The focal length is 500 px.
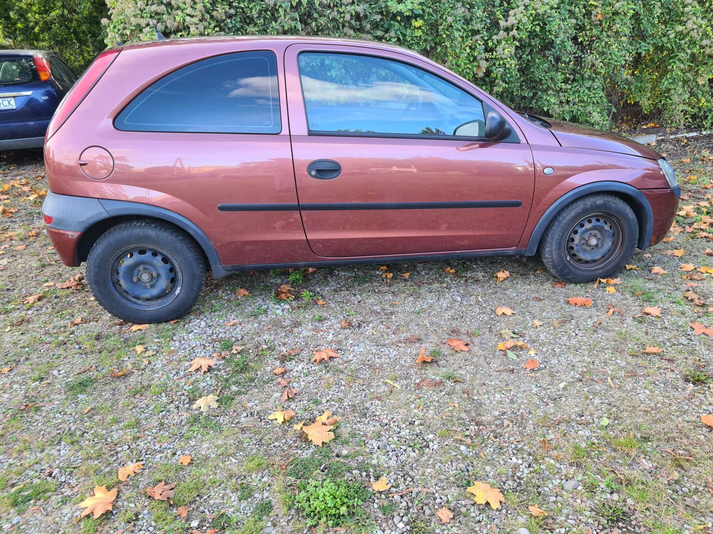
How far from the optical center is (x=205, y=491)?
2.32 metres

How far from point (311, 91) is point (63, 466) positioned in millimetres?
2590

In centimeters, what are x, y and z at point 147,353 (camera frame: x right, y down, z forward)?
(-139, 57, 332)

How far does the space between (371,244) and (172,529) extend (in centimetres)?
219

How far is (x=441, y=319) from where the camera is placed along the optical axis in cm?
364

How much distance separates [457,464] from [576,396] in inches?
35.0

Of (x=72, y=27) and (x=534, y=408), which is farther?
(x=72, y=27)

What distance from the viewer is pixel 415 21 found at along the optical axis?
19.4 feet

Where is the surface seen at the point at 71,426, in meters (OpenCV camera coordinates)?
(-1.55, 0.87, 2.72)

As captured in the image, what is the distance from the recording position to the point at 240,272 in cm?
446

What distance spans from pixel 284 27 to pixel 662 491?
5431mm

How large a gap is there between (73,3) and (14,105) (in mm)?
5455

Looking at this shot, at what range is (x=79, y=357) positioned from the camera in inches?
130

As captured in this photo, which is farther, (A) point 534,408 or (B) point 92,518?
(A) point 534,408

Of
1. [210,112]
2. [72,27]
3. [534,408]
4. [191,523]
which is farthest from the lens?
[72,27]

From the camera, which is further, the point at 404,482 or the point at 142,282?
the point at 142,282

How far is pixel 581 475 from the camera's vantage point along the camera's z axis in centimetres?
234

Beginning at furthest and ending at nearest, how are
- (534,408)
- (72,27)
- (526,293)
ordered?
(72,27) → (526,293) → (534,408)

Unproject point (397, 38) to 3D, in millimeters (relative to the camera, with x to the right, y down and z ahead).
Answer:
(505, -2807, 6129)

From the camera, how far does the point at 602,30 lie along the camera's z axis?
6.69 m

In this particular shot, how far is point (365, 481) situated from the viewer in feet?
7.69

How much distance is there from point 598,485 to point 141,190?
306 centimetres

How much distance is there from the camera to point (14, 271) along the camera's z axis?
4520 millimetres
